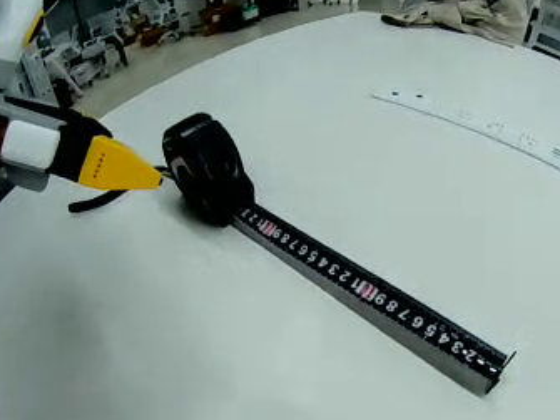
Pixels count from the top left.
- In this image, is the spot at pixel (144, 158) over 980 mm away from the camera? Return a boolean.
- false
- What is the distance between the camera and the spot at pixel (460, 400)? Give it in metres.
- around 0.164 m
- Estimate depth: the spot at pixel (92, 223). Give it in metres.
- around 0.364 m
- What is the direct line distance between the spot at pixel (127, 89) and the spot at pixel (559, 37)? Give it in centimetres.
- around 385.0 cm
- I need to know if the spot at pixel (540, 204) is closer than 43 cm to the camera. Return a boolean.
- true
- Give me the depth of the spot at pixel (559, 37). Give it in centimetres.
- around 191.1 cm
